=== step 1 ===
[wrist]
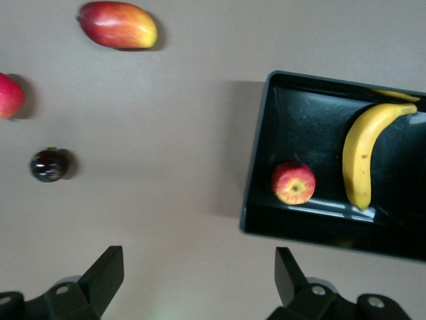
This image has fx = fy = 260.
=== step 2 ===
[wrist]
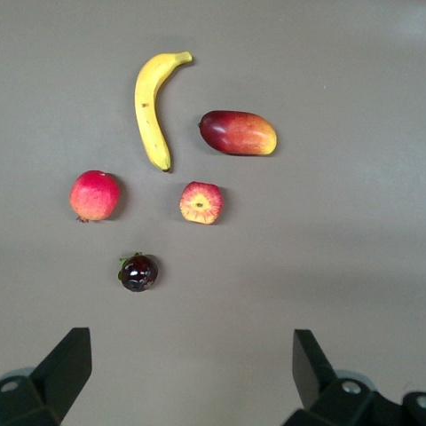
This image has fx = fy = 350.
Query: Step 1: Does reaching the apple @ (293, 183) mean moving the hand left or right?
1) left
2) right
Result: 2) right
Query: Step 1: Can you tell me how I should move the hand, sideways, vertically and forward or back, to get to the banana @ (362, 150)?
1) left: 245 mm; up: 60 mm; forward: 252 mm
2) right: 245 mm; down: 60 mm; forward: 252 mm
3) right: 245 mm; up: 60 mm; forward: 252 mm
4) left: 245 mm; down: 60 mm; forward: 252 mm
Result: 3) right: 245 mm; up: 60 mm; forward: 252 mm
